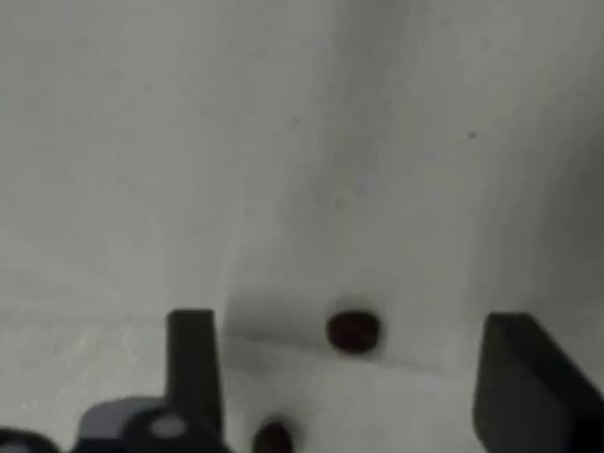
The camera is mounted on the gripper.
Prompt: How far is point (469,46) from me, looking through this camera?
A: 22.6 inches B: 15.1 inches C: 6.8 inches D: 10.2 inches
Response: C

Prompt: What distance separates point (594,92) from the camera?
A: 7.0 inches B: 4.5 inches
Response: A

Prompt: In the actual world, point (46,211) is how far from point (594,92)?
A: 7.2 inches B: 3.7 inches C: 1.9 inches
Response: B

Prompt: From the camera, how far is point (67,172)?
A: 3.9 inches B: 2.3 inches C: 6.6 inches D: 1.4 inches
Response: C

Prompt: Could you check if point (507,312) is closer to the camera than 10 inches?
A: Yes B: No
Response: A

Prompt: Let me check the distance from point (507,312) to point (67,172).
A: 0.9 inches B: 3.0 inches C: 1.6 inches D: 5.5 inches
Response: B

